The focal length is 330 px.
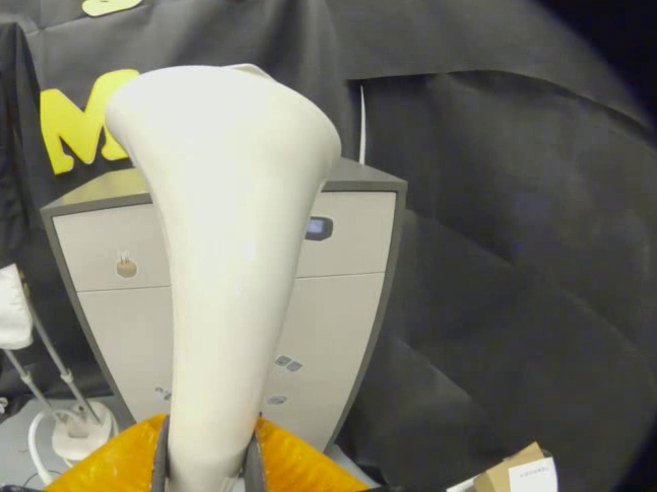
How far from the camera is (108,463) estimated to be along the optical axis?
64 mm

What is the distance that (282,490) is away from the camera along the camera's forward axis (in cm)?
7.1

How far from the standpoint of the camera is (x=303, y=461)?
89mm

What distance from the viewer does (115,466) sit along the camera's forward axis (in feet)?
0.21

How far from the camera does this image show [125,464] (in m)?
0.07

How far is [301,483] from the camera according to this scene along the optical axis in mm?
75

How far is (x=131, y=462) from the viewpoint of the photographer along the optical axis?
0.07 m

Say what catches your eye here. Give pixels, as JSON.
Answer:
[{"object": "cream-white garment steamer", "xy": [223, 252]}, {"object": "grey drawer cabinet", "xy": [344, 273]}]
